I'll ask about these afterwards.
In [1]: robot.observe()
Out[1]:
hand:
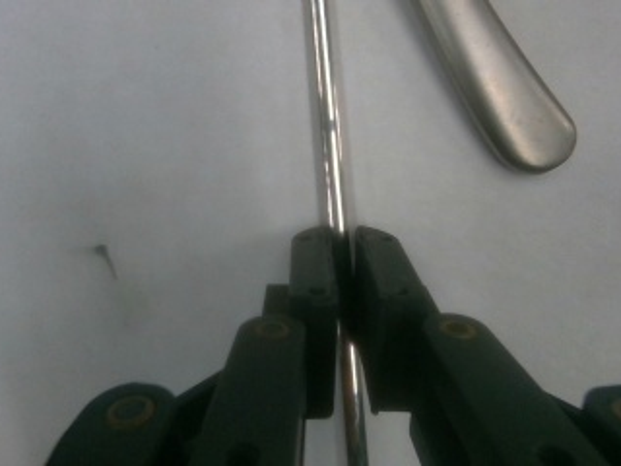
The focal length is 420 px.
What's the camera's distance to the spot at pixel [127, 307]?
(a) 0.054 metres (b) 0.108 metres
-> b
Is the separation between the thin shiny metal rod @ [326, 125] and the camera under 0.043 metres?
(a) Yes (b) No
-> b
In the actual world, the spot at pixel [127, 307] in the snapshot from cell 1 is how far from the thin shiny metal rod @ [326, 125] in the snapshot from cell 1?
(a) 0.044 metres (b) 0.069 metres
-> b
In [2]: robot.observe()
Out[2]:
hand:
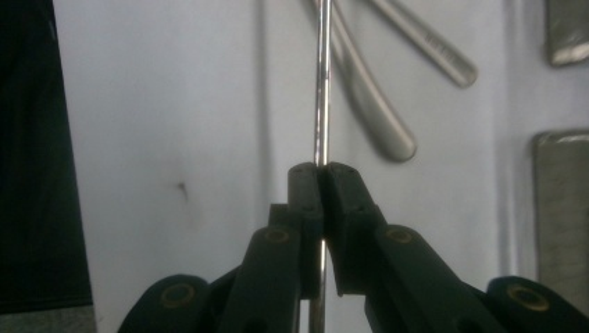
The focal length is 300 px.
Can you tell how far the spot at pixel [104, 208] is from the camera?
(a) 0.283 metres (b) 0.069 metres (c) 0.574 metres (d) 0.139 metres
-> d
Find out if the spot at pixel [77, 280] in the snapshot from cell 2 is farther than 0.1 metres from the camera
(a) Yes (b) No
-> a
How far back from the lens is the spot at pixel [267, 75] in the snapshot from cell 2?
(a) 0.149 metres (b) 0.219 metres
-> a
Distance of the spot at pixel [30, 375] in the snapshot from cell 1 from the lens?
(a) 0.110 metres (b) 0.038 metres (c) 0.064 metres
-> a
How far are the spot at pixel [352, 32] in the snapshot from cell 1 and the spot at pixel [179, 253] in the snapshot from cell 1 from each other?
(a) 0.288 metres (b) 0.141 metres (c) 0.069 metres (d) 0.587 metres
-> c
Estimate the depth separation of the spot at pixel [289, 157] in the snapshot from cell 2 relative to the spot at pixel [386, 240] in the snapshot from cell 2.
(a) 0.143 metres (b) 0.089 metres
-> b
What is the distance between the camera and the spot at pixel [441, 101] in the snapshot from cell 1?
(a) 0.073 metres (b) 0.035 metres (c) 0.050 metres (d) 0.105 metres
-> d
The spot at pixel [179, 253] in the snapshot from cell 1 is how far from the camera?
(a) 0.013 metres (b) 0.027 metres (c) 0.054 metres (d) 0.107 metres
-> d
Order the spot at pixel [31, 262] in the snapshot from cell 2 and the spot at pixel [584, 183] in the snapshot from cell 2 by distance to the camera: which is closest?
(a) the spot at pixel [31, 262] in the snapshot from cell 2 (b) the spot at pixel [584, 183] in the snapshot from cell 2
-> b
